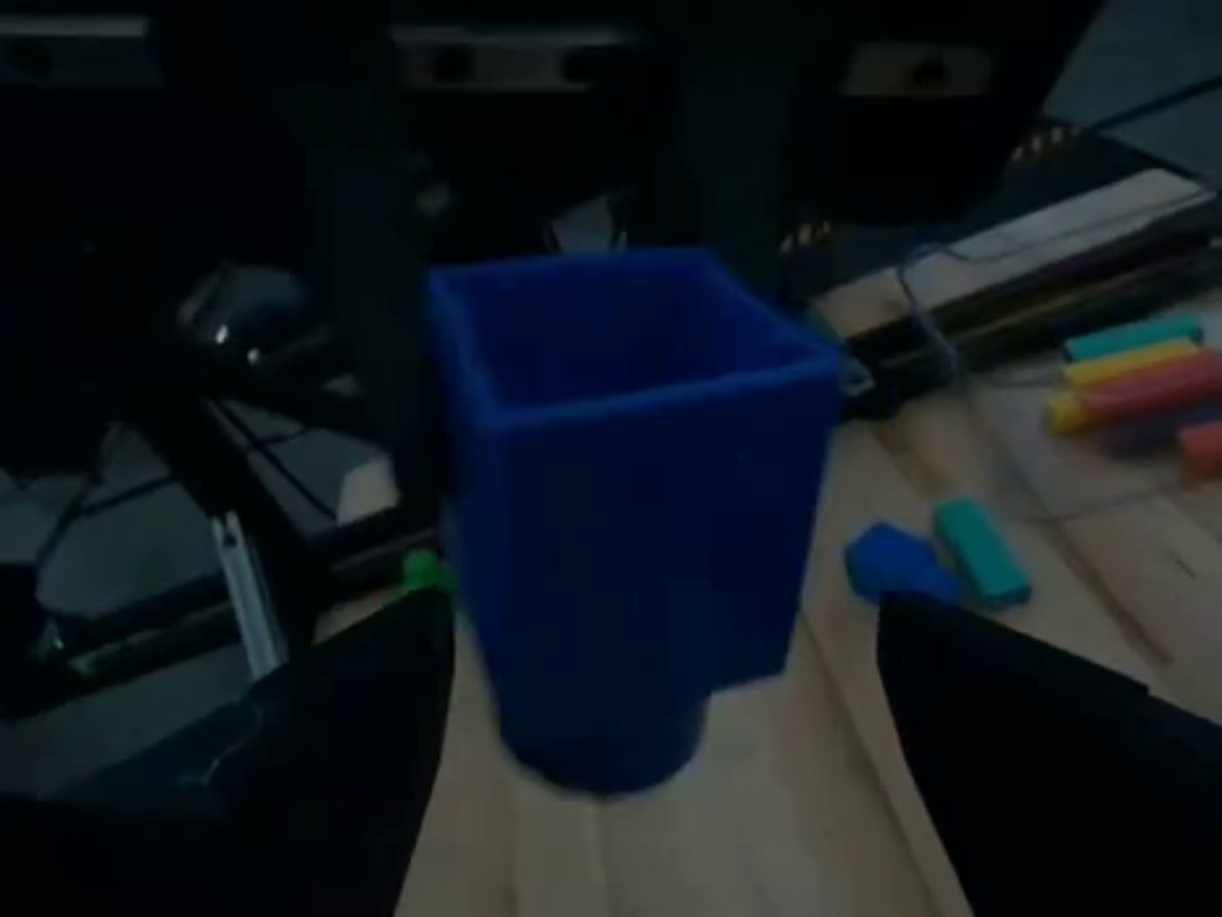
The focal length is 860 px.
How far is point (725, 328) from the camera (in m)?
0.087
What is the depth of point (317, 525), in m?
0.707
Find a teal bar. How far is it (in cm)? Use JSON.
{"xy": [967, 536], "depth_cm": 47.3}
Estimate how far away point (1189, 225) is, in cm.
61.4
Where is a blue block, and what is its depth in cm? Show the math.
Pixel: (891, 562)
Opposite edges: (846, 562), (938, 562)
Size in the image = 938 - 846 = 92 px
Real size ≈ 4.7 cm
Depth = focal length * real size / size in the image = 860 * 4.7 / 92 = 43.9 cm
